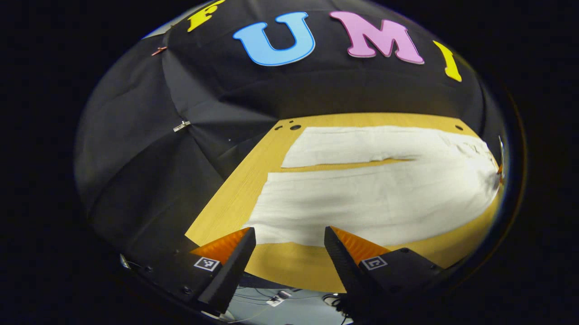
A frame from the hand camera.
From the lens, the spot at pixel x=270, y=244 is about 24.4 centimeters away.
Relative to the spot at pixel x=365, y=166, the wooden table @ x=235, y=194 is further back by 5.4 centimeters.
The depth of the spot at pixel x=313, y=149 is 47.6 centimeters.
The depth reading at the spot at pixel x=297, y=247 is 22.6 centimeters.
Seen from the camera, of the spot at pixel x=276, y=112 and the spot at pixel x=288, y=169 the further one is the spot at pixel x=276, y=112.
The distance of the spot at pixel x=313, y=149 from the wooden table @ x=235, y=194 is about 30.0 centimeters.
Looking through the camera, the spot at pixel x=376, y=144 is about 40.5 centimeters away.
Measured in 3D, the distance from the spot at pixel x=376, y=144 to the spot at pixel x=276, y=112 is 54.6 centimeters.
